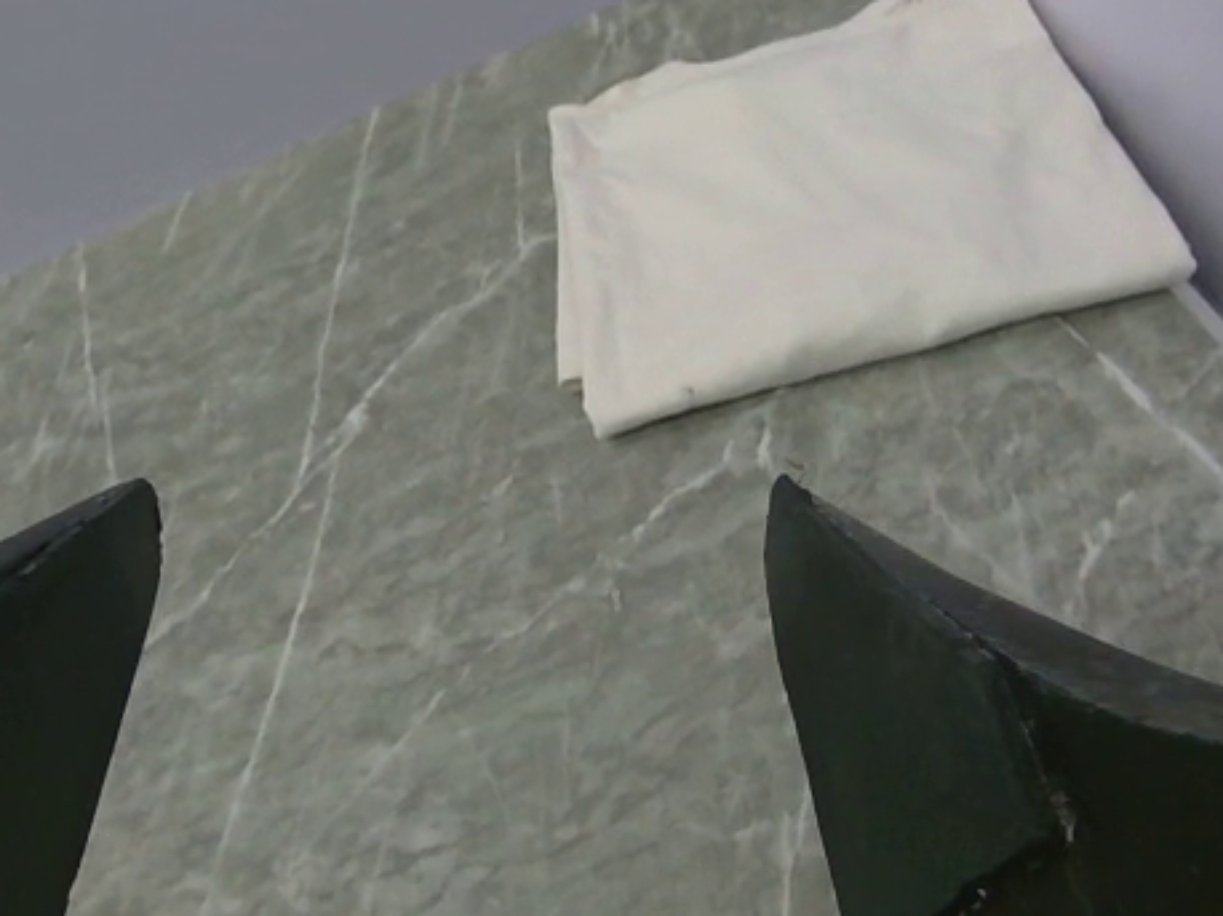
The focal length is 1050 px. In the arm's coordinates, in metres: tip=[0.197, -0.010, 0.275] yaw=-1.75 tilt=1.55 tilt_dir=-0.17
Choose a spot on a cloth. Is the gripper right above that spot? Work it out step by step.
Cloth: at (890, 185)
Going straight down, the gripper lands at: (784, 913)
Error right in the image ≈ 0.101 m
Error up in the image ≈ 0.300 m
Image right, in the arm's axes = (cos(yaw), sin(yaw)) = (cos(-1.75), sin(-1.75)) = (-0.178, -0.984)
Image up, in the arm's axes = (-sin(yaw), cos(yaw)) = (0.984, -0.178)
Move = error right × image right + error up × image up = 0.101 × (-0.178, -0.984) + 0.300 × (0.984, -0.178) = (0.277, -0.153) m
New position = tip + move = (0.197, -0.010) + (0.277, -0.153) = (0.474, -0.163) m
Length of the move = √(0.277² + (-0.153)²) = 0.316 m
Lined up (within 0.02 m)? 0.316 ≥ 0.02, so no
